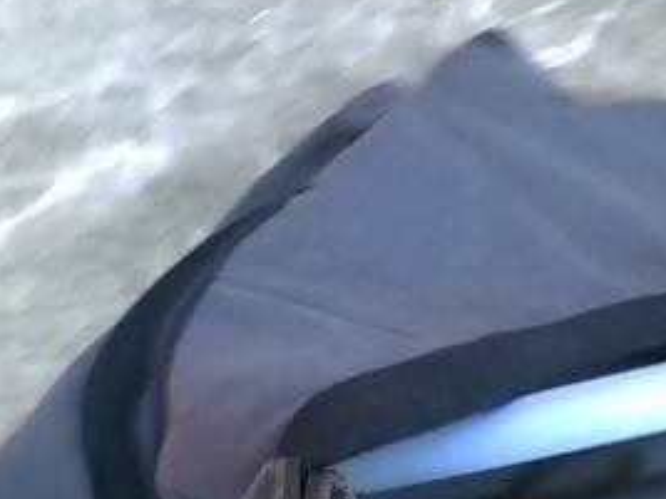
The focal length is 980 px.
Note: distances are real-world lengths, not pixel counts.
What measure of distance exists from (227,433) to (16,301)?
0.381 ft

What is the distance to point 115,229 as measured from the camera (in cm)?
29.0

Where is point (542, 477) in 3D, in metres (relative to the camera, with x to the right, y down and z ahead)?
(0.048, 0.052, 0.217)

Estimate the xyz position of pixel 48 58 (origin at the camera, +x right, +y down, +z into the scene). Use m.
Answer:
(-0.082, -0.054, 0.289)

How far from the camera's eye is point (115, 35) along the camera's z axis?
11.77 inches

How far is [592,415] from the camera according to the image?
15.4 centimetres

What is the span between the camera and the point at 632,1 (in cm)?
40.3

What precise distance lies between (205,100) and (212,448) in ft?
0.497

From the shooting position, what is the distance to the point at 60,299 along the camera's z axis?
0.916ft

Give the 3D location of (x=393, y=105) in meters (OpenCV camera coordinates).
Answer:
(0.019, -0.045, 0.314)

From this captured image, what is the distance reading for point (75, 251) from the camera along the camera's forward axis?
0.283 meters

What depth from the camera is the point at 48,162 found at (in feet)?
0.931

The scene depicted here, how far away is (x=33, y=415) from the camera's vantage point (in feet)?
0.843

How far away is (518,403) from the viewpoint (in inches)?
6.16

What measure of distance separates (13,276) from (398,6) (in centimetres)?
16.3
